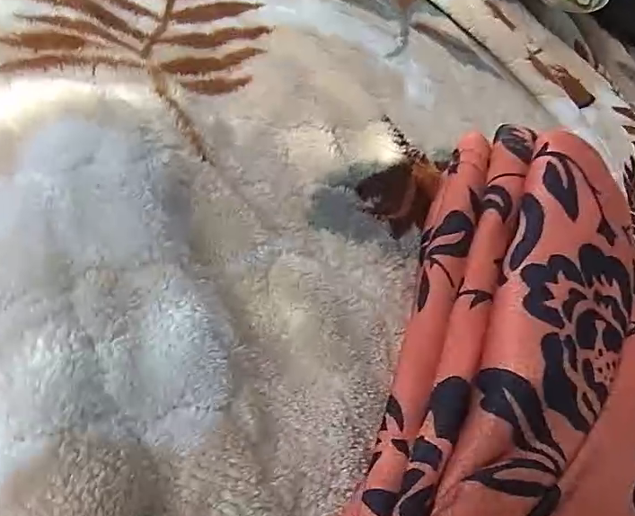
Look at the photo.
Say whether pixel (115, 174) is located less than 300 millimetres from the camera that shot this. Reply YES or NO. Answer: YES
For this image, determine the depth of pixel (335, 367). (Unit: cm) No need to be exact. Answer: It's about 15 centimetres away.
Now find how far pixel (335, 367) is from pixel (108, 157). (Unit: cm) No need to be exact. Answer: Roughly 8 centimetres in a straight line.
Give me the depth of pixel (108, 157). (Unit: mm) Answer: The depth is 131 millimetres.
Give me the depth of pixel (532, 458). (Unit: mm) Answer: 112 millimetres.
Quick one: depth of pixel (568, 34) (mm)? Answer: It's roughly 490 millimetres from the lens.
